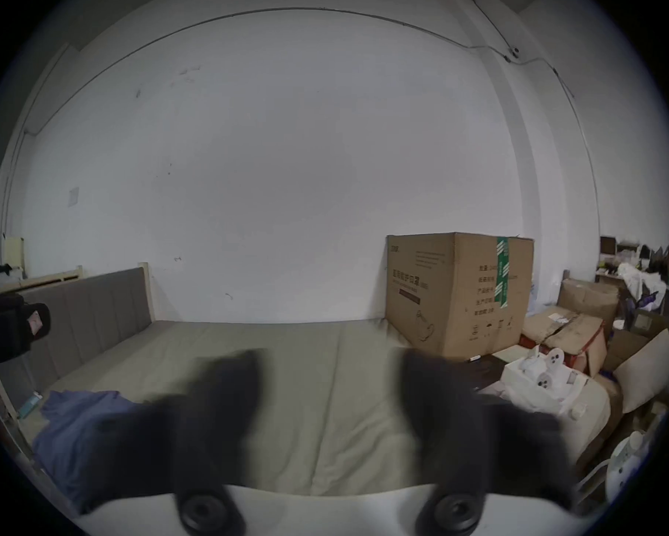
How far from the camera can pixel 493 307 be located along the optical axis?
663mm

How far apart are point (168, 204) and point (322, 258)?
3.377 feet

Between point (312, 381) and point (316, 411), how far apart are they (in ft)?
0.48

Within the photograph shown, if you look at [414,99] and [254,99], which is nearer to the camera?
[254,99]

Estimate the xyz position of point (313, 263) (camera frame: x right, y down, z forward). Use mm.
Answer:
(-119, -27, 1164)

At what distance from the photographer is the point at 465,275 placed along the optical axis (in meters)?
0.63

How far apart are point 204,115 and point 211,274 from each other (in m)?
1.04

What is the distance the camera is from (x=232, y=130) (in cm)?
99.1

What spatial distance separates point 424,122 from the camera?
1.13 meters

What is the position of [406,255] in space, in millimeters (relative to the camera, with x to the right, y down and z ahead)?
(347, -58, 972)

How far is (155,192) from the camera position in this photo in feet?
3.12

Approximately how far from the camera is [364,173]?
113.8 centimetres

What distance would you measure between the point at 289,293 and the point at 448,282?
82.7 centimetres

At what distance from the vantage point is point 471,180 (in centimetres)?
123.4

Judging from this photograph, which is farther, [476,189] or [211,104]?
[476,189]

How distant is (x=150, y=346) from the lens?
2.272 ft

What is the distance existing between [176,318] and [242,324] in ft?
1.53

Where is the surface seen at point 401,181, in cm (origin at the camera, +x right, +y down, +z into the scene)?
(41.5, -52.7, 117.4)

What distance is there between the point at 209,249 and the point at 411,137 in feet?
4.72

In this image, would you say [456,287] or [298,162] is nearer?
[456,287]

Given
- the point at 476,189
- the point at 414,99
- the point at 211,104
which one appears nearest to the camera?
the point at 211,104

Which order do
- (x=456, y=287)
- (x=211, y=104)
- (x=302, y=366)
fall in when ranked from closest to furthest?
1. (x=456, y=287)
2. (x=302, y=366)
3. (x=211, y=104)

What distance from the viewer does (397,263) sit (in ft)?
3.55
